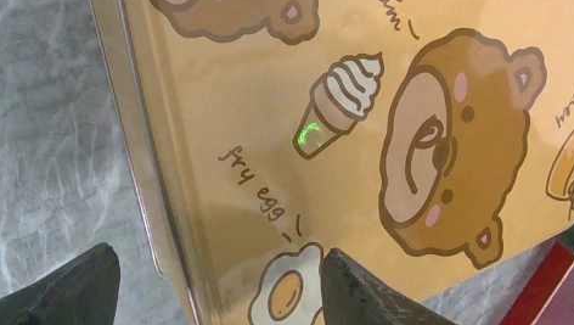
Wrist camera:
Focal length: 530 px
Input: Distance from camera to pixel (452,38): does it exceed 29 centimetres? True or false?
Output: False
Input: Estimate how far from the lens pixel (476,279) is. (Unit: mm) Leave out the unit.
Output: 297
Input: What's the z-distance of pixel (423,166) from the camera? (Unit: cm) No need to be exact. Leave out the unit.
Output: 18
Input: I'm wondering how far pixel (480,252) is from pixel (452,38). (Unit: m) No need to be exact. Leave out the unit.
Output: 0.08
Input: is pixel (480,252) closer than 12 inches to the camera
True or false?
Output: True
